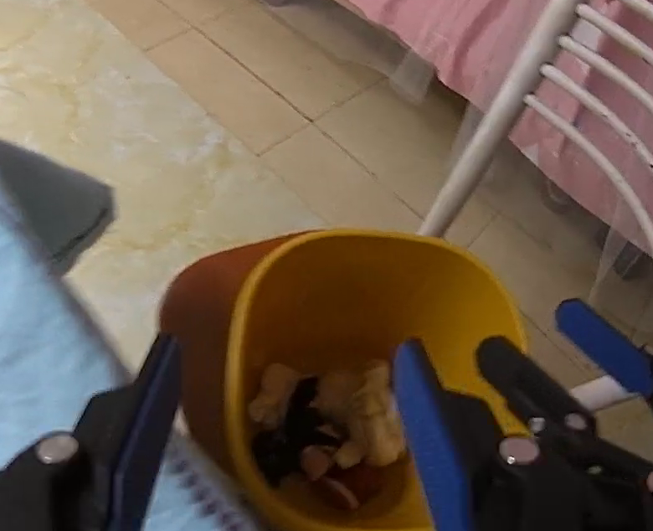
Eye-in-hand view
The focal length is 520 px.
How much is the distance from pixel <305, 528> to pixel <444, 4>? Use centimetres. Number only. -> 109.3
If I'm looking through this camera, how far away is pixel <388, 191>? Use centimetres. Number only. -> 124.4
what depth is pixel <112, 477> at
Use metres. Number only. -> 0.075
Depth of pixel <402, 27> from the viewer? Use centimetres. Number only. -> 112.7
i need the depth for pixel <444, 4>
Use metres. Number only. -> 1.035
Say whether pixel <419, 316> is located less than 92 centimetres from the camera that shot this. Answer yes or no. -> yes
